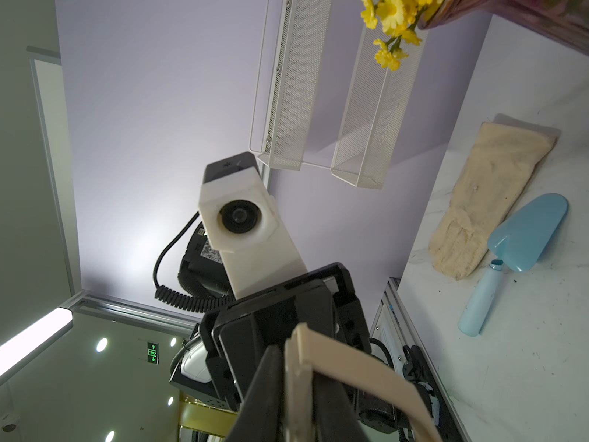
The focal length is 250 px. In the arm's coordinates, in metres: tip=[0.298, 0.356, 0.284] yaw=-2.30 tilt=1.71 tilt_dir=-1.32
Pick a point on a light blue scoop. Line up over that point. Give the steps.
Light blue scoop: pixel (517, 241)
Going straight down, the gripper lands at: (407, 390)
Gap right in the image: about 0.113 m
Gap up in the image: about 0.192 m
Image right, in the arm's axes = (cos(yaw), sin(yaw)) = (cos(-2.30), sin(-2.30)) = (-0.666, -0.746)
Image up, in the arm's axes = (-sin(yaw), cos(yaw)) = (0.746, -0.666)
Move = gap right * image right + gap up * image up = 0.113 * (-0.666, -0.746) + 0.192 * (0.746, -0.666) = (0.068, -0.212) m
Goal = tip + move = (0.298, 0.356) + (0.068, -0.212) = (0.366, 0.144) m
Length of the move = sqrt(0.068^2 + (-0.212)^2) = 0.223 m
Lined up already (within 0.02 m)? 0.223 >= 0.02, so no
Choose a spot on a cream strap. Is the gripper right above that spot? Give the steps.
Cream strap: pixel (338, 361)
Going straight down, the gripper lands at: (407, 390)
Gap right in the image: about 0.009 m, after correcting for the viewing angle (in raw pixels, the point is left of the landing spot)
Gap up in the image: about -0.019 m, after correcting for the viewing angle (in raw pixels, the point is above the landing spot)
Image right, in the arm's axes = (cos(yaw), sin(yaw)) = (cos(-2.30), sin(-2.30)) = (-0.666, -0.746)
Image up, in the arm's axes = (-sin(yaw), cos(yaw)) = (0.746, -0.666)
Move = gap right * image right + gap up * image up = 0.009 * (-0.666, -0.746) + (-0.019) * (0.746, -0.666) = (-0.020, 0.006) m
Goal = tip + move = (0.298, 0.356) + (-0.020, 0.006) = (0.278, 0.362) m
Length of the move = sqrt((-0.020)^2 + 0.006^2) = 0.021 m
Lined up (within 0.02 m)? 0.021 >= 0.02, so no
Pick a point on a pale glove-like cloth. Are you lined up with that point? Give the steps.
Pale glove-like cloth: pixel (508, 149)
Going straight down, the gripper lands at: (407, 390)
Gap right in the image: about 0.243 m
Gap up in the image: about 0.237 m
Image right, in the arm's axes = (cos(yaw), sin(yaw)) = (cos(-2.30), sin(-2.30)) = (-0.666, -0.746)
Image up, in the arm's axes = (-sin(yaw), cos(yaw)) = (0.746, -0.666)
Move = gap right * image right + gap up * image up = 0.243 * (-0.666, -0.746) + 0.237 * (0.746, -0.666) = (0.015, -0.339) m
Goal = tip + move = (0.298, 0.356) + (0.015, -0.339) = (0.313, 0.017) m
Length of the move = sqrt(0.015^2 + (-0.339)^2) = 0.339 m
Lined up (within 0.02 m)? 0.339 >= 0.02, so no
